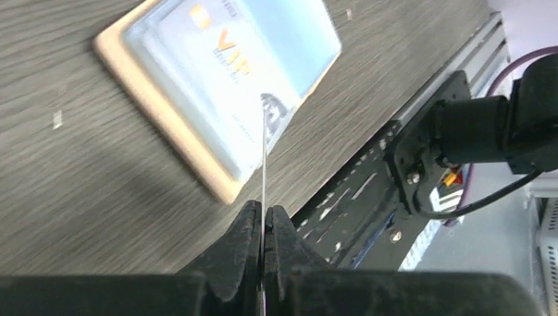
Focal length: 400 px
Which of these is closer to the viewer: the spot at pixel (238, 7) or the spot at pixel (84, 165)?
It's the spot at pixel (84, 165).
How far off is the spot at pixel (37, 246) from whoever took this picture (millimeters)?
Depth: 152 mm.
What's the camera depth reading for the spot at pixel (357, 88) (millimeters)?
That's 319 mm.
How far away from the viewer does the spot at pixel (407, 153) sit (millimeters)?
It's 354 mm away.
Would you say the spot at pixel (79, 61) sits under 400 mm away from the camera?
yes
